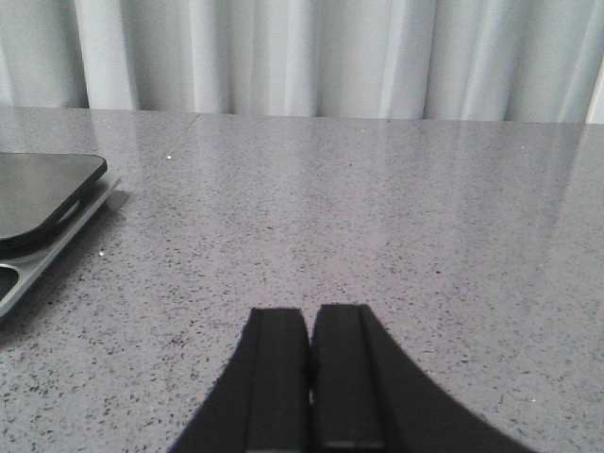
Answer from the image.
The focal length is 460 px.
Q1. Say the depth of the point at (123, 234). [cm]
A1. Somewhere near 34.4cm.

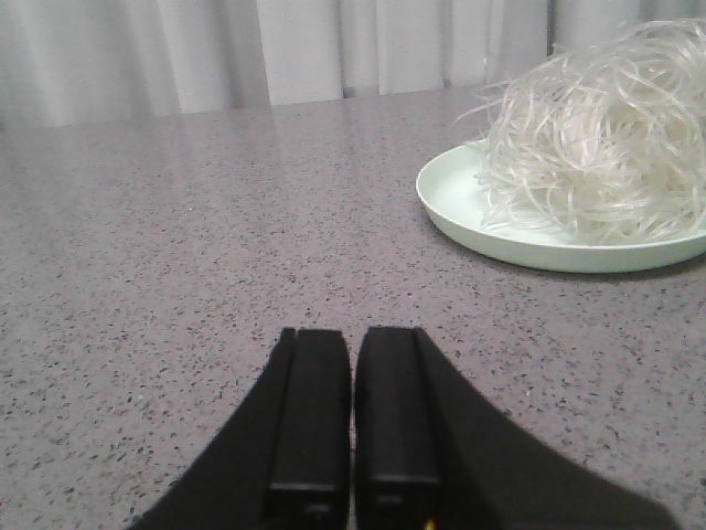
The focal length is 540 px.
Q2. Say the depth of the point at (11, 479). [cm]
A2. Somewhere near 19.0cm.

